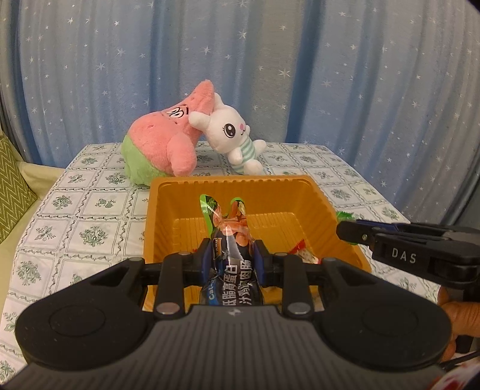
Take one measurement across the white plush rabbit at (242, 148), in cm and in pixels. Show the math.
True span ~ 16.0 cm
Edges: (210, 114), (263, 170)
Apparent span = sqrt((263 - 210)**2 + (170 - 114)**2) = 77 px
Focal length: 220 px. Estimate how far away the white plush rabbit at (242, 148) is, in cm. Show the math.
Depth = focal length * true span / apparent span = 220 * 16.0 / 77 = 45.7 cm
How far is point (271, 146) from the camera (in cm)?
67.1
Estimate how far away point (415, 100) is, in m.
0.599
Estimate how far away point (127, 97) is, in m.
0.695
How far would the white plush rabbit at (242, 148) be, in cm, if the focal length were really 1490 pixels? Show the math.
Depth = focal length * true span / apparent span = 1490 * 16.0 / 77 = 309.6 cm
